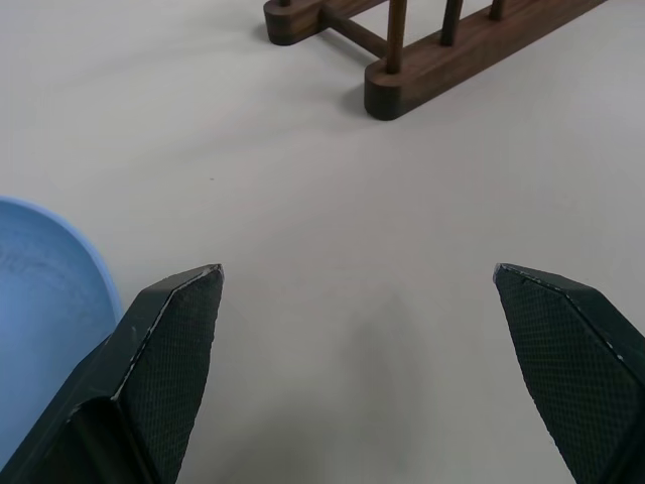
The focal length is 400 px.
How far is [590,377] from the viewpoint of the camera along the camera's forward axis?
0.218 ft

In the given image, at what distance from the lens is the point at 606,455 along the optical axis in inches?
2.48

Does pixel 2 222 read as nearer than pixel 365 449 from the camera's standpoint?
No

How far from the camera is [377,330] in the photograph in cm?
13.6

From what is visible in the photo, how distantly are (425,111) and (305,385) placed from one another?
0.495 feet

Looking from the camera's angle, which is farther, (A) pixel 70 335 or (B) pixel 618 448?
(A) pixel 70 335

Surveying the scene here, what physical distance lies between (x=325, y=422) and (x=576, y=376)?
71 mm

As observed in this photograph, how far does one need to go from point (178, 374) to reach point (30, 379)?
97 millimetres

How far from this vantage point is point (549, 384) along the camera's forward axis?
0.078m

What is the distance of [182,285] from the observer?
7.9 centimetres

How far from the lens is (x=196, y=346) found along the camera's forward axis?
0.082m

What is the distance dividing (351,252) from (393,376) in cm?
5.1

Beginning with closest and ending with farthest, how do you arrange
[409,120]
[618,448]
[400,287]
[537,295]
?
[618,448] < [537,295] < [400,287] < [409,120]

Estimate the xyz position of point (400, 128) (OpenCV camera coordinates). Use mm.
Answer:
(39, -58, 199)

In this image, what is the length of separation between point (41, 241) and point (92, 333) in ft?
0.164

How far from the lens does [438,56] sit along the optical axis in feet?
0.651

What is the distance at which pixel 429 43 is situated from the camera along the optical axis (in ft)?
0.672

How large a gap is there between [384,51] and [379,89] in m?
0.044

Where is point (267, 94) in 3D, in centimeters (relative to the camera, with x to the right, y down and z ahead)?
(-3.1, -8.4, 22.1)

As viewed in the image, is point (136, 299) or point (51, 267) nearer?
point (136, 299)

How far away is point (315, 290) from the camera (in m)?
0.147

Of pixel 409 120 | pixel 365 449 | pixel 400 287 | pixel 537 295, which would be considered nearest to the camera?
pixel 537 295

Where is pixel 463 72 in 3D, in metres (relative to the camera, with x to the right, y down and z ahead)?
(0.075, -0.092, 0.211)
